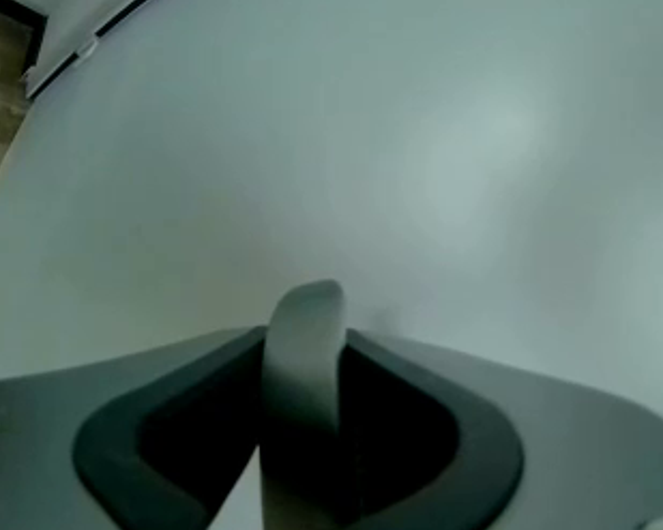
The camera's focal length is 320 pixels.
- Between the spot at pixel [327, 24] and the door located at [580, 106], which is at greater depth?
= spot at pixel [327, 24]
